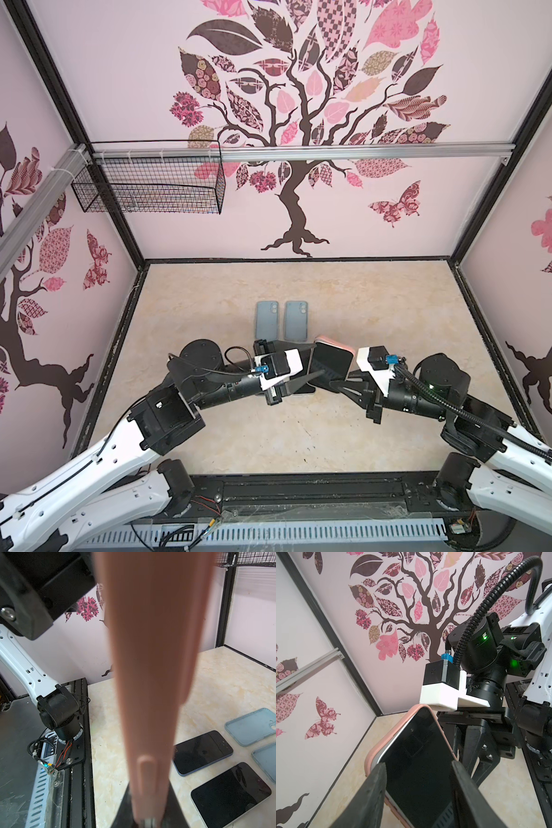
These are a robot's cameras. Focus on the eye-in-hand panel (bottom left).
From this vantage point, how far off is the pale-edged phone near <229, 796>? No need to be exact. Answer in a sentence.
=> The camera is 12in from the pale-edged phone near <229, 796>.
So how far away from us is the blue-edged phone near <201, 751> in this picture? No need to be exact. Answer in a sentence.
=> It's 15in away.
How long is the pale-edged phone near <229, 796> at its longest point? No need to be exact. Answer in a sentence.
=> I make the pale-edged phone near <229, 796> about 6in.
